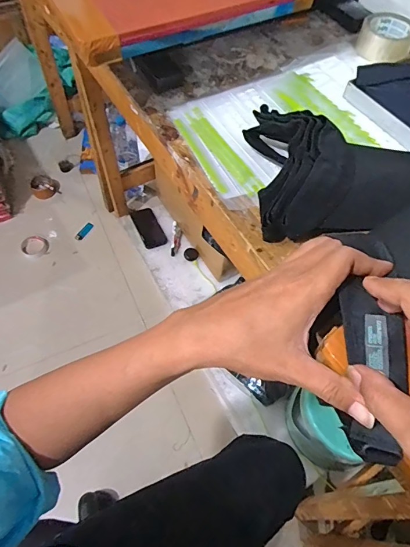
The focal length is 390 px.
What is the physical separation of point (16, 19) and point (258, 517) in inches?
74.44

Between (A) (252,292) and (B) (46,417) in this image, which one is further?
(B) (46,417)

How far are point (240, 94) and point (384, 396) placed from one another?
588 mm

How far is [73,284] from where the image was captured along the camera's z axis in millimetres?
1306

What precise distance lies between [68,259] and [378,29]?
1087mm

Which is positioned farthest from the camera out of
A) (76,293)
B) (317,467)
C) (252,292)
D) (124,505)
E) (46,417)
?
(76,293)

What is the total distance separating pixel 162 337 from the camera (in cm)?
32.2

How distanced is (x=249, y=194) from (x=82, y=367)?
1.104ft

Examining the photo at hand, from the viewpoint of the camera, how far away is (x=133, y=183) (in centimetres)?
139.4

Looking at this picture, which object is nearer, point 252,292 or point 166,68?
point 252,292

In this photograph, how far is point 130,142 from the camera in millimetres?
1389

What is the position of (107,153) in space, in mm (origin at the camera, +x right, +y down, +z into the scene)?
(-294, -362, 1183)

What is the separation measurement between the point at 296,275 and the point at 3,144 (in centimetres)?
159.2

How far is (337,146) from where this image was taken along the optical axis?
0.511m

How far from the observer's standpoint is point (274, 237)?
0.495m

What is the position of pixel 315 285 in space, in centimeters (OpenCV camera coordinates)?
(8.3, 0.9, 29.9)

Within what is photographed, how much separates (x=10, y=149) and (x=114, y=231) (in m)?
0.616

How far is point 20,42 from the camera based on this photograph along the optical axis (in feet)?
5.399

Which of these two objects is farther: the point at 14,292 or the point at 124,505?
the point at 14,292

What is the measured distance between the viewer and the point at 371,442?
27.2 cm

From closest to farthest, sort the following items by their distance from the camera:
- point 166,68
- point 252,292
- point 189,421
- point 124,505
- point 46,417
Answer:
point 252,292, point 46,417, point 124,505, point 166,68, point 189,421

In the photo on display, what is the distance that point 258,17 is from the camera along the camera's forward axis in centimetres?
59.3

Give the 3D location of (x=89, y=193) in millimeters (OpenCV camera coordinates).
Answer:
(-444, -308, 1518)
